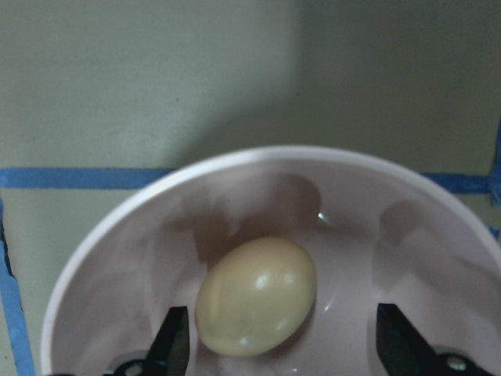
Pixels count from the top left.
the egg - width (inches): 2
